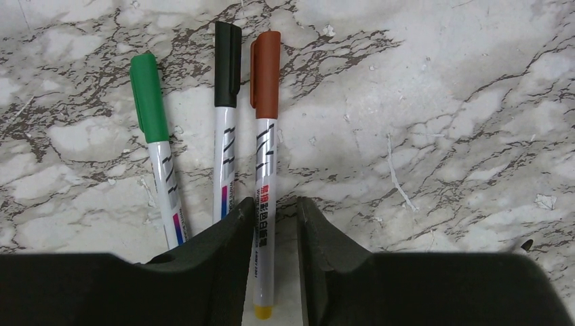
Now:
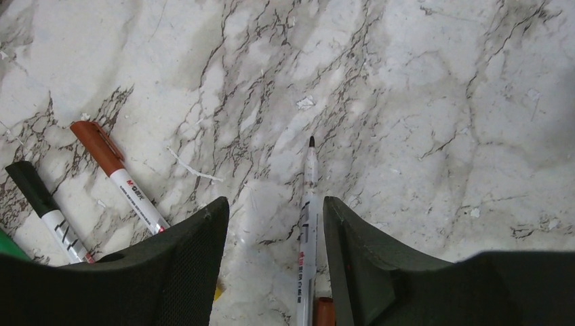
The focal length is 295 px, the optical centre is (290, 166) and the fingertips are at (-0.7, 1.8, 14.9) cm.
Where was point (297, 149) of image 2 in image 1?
[502, 236]
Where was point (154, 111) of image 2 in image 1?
[403, 87]
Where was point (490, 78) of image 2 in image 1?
out of view
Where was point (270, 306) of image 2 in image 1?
out of view
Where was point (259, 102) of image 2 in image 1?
[505, 165]
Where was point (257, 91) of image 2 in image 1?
[513, 152]
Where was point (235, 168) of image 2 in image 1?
[435, 208]
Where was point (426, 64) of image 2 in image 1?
out of view
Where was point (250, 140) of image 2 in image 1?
[469, 194]
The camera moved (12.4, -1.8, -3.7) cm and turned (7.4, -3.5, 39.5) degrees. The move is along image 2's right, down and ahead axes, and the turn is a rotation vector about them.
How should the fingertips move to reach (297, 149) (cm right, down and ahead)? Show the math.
In image 1: (502, 236)
Lens distortion: small
With the camera's turn undone = (502, 236) rotated by (-7.4, 3.5, -39.5) degrees = (540, 110)
Disparity in x = 540 - 297 = 243 px
Pixels from centre = 540 - 290 = 250 px
Depth = (focal length * move right - pixels from centre * move ahead) / disparity = (295 * 12.4 - 250 * (-3.7)) / 243 = (3658 - (-925)) / 243 = 4583 / 243 = 18.9 cm
Right of the camera = (x - centre x) * depth / focal length = (297 - 290) * 18.9 / 295 = 0.4 cm
Down from the camera = (y - centre y) * depth / focal length = (149 - 166) * 18.9 / 295 = -1.1 cm
From the fingertips = (right, down, depth) - fingertips = (0.4, -1.1, 18.9) - (-0.7, 1.8, 14.9) = (1.1, -2.9, 4.0) cm
If I closed now, would that point be between the fingertips? no
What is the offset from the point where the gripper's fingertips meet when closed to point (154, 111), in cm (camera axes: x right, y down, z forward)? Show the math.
In image 1: (403, 87)
Lens distortion: small
With the camera's turn undone = (403, 87) rotated by (-7.4, 3.5, -39.5) degrees = (355, 65)
Disparity in x = 355 - 154 = 201 px
Pixels from centre = 355 - 290 = 65 px
Depth = (focal length * move right - pixels from centre * move ahead) / disparity = (295 * 12.4 - 65 * (-3.7)) / 201 = (3658 - (-240.5)) / 201 = 3898.5 / 201 = 19.4 cm
Right of the camera = (x - centre x) * depth / focal length = (154 - 290) * 19.4 / 295 = -8.9 cm
Down from the camera = (y - centre y) * depth / focal length = (111 - 166) * 19.4 / 295 = -3.6 cm
From the fingertips = (right, down, depth) - fingertips = (-8.9, -3.6, 19.4) - (-0.7, 1.8, 14.9) = (-8.2, -5.4, 4.5) cm
If I closed now, would that point be between the fingertips? no
